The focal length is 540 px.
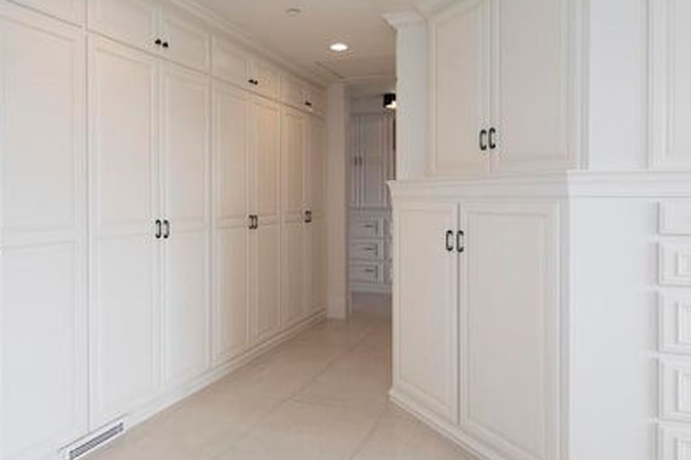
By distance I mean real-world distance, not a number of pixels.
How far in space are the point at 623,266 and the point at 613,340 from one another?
11.2 inches

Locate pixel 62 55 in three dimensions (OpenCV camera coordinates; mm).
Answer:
(-1272, -785, 2350)

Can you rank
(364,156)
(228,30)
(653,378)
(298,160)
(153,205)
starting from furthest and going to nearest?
(364,156) → (298,160) → (228,30) → (153,205) → (653,378)

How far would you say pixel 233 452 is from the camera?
265 centimetres

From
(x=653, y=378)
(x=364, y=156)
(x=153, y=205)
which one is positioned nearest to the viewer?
(x=653, y=378)

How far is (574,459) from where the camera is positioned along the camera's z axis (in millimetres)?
2181

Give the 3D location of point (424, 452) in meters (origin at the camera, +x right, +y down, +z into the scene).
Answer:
(0.38, 1.08, 2.69)

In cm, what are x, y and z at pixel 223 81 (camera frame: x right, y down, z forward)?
(-84, -102, 362)

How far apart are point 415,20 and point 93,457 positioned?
2949 millimetres

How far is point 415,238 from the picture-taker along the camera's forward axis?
312 centimetres

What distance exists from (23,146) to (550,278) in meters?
2.24

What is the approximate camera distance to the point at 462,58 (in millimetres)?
2843

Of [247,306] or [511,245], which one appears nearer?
[511,245]

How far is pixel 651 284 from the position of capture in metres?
2.07

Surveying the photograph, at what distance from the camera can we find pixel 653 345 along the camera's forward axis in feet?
6.81

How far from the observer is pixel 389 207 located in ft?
22.6

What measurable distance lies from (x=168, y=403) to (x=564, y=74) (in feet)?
8.94

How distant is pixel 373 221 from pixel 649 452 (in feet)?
16.8

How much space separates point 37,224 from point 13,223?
0.38ft

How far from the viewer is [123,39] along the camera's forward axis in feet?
8.87

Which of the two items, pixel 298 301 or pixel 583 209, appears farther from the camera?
pixel 298 301

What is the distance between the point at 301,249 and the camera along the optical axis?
496cm

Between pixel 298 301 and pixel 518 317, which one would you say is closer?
pixel 518 317
